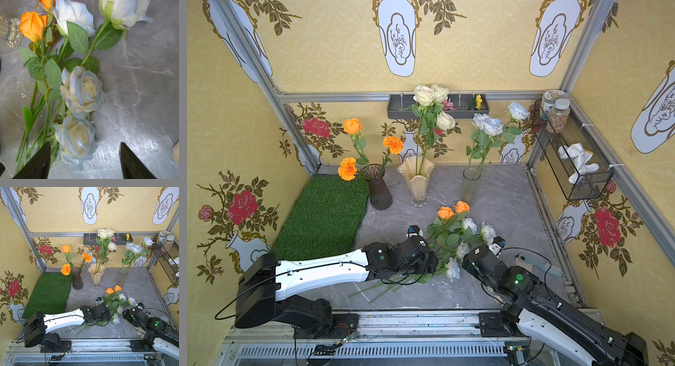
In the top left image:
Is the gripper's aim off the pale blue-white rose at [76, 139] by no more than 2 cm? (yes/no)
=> no
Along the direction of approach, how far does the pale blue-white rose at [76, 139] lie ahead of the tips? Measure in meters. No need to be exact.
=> Something like 0.04 m.
